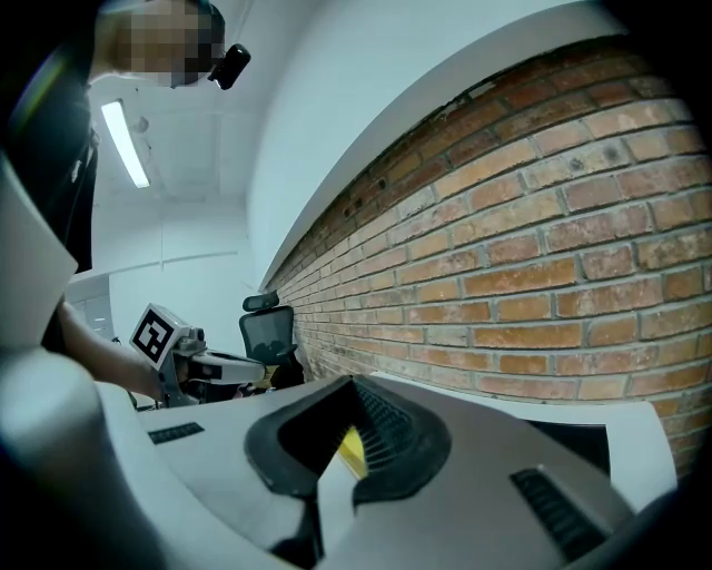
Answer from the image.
Input: How far are point column 352, row 307 and point column 392, row 385 from each other? I need it in millimeters. Leave out the unit.
Output: 594
Input: Is point column 408, row 200 farther from the camera than point column 248, row 294?
Output: no
Input: Now determine: point column 501, row 192 or point column 384, row 182, which is farther from the camera?
Output: point column 384, row 182
Input: What is the distance between the camera and point column 352, row 307? I need it in millimeters. Leave out the unit.
Output: 685
